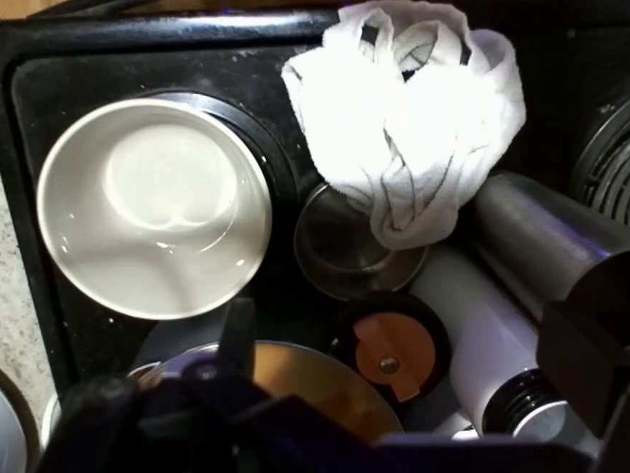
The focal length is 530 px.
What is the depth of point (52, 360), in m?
0.48
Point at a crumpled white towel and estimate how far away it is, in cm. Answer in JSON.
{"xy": [403, 123], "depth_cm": 34.6}
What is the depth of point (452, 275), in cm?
41.9
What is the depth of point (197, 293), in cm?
39.6
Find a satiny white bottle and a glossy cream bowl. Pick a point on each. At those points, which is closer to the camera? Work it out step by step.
Satiny white bottle: pixel (484, 339), depth: about 33.9 cm
Glossy cream bowl: pixel (148, 237), depth: about 43.2 cm
Depths: 33.9 < 43.2
Answer: satiny white bottle
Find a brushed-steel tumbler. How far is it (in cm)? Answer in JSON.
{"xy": [559, 230], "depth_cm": 33.8}
